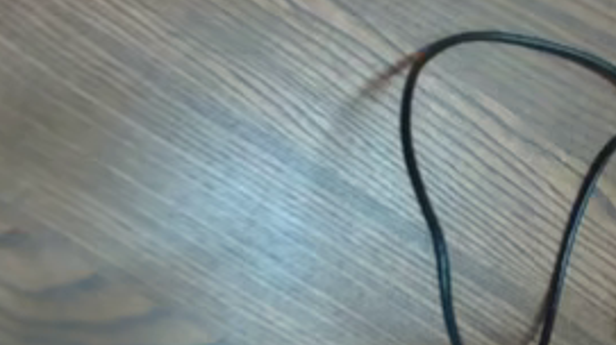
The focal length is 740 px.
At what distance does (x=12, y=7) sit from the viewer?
1.033 feet

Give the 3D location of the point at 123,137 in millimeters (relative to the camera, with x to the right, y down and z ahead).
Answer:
(-80, -15, 322)

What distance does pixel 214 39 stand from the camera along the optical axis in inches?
13.14

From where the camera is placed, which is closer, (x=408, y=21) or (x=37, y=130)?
(x=37, y=130)

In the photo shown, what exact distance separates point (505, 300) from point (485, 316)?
13mm

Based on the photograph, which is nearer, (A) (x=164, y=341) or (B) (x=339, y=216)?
(A) (x=164, y=341)

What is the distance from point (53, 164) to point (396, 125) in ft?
0.510

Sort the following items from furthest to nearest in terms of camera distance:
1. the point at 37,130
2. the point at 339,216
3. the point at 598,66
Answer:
the point at 598,66, the point at 339,216, the point at 37,130

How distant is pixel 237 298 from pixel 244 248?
2.3 cm

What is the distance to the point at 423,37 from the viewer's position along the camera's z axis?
0.358 meters

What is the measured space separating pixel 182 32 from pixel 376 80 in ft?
0.300

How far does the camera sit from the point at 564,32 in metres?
0.376

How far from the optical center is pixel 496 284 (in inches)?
14.19

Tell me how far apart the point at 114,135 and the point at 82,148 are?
1.5 centimetres

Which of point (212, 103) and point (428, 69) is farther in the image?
point (428, 69)

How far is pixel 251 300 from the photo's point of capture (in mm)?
331

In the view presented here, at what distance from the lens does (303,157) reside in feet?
1.117

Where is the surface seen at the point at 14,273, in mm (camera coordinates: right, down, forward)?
(-123, 43, 309)

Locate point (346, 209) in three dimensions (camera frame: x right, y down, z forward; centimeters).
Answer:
(1.8, 1.8, 34.4)

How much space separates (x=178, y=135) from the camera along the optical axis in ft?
1.075

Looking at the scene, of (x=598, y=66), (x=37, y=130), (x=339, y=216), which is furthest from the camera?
(x=598, y=66)

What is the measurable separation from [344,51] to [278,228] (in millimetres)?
88

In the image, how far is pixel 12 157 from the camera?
31.1cm
